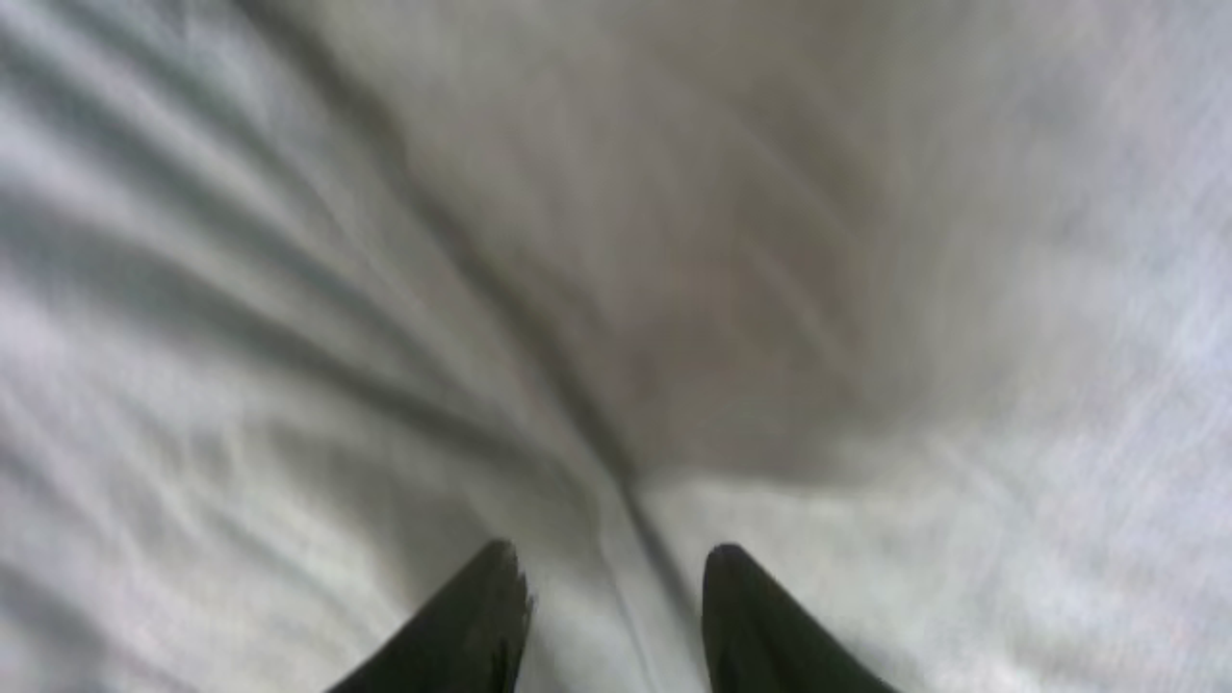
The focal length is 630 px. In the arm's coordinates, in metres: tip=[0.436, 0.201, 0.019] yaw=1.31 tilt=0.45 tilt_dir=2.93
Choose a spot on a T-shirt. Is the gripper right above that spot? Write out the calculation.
T-shirt: at (578, 436)
Spot straight below the gripper: (612, 532)
Error right in the picture ≈ -0.007 m
Error up in the picture ≈ 0.018 m
Picture right, in the arm's axes = (cos(yaw), sin(yaw)) = (cos(1.31), sin(1.31)) = (0.258, 0.966)
Picture up, in the arm's axes = (-sin(yaw), cos(yaw)) = (-0.966, 0.258)
Move = error right × picture right + error up × picture up = -0.007 × (0.258, 0.966) + 0.018 × (-0.966, 0.258) = (-0.019, -0.002) m
New position = tip + move = (0.436, 0.201) + (-0.019, -0.002) = (0.417, 0.199) m
Distance to move = √((-0.019)² + (-0.002)²) = 0.019 m
Lined up (within 0.02 m)? 0.019 < 0.02, so yes
